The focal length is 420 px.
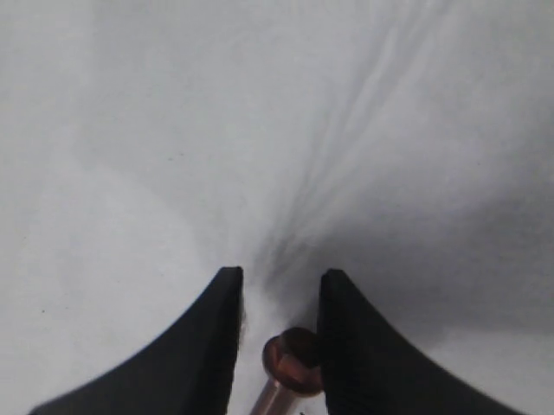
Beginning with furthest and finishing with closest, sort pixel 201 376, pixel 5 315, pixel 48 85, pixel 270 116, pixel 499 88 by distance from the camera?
pixel 5 315, pixel 48 85, pixel 270 116, pixel 499 88, pixel 201 376

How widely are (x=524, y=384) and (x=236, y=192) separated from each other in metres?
0.10

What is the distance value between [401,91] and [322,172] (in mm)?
31

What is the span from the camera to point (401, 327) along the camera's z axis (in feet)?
0.40

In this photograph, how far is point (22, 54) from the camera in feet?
0.51

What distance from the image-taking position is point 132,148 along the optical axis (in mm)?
146

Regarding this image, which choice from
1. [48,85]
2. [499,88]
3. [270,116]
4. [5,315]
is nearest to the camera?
[499,88]

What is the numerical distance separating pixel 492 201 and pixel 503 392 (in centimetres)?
5.3

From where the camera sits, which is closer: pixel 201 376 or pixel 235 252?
pixel 201 376

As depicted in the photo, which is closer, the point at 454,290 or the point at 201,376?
the point at 201,376

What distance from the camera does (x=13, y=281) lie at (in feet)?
0.58

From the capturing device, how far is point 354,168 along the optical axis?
0.12 meters

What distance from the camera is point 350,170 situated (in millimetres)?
121

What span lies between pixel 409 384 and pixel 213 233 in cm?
8.5

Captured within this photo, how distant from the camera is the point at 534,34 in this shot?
102 millimetres

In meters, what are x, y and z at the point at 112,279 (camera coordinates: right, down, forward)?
(-0.062, 0.034, 0.157)

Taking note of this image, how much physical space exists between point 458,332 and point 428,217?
0.03 meters

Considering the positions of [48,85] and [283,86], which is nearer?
[283,86]

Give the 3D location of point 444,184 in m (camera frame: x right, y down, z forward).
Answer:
(0.043, -0.001, 0.113)

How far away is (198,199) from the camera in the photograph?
5.51 inches

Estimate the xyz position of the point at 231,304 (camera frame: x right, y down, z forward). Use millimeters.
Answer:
(-12, 27, 97)

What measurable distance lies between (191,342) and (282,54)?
0.270 feet

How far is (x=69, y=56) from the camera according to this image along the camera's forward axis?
0.15m
